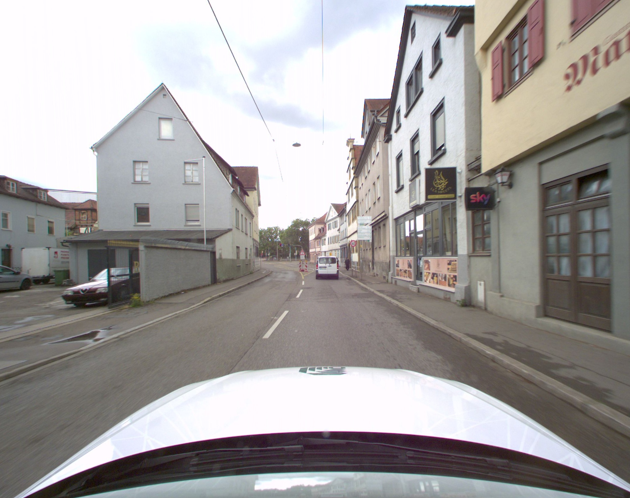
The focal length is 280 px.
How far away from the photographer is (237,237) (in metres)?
24.9

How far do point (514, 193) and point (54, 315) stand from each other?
13105 millimetres

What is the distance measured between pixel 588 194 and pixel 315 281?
682 inches

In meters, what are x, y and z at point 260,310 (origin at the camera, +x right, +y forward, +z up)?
(-1.73, 8.91, -1.93)

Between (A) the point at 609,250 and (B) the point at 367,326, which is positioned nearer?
(A) the point at 609,250

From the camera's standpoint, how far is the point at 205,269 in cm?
1678

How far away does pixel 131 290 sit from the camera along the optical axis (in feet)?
34.3

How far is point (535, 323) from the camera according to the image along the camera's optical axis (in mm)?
5606

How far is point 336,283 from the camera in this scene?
1948 cm

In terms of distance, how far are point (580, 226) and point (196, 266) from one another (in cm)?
1536

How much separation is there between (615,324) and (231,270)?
21.1m

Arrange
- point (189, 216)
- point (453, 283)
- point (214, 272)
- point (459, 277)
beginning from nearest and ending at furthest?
point (459, 277)
point (453, 283)
point (214, 272)
point (189, 216)

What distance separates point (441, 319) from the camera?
6742 mm

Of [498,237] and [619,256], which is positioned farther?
[498,237]

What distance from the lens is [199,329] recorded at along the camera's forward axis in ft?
21.9

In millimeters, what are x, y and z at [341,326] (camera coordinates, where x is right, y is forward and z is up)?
(626, 6593, -1798)

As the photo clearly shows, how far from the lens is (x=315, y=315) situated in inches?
314

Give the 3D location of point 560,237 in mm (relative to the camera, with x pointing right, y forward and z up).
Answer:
(4549, 5220, 207)

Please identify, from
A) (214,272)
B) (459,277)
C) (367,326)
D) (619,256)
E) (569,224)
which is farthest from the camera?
(214,272)

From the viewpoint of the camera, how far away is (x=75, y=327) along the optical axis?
7.17 m

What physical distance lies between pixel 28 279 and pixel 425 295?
832 inches

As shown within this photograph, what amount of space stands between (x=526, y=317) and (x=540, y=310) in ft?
1.01
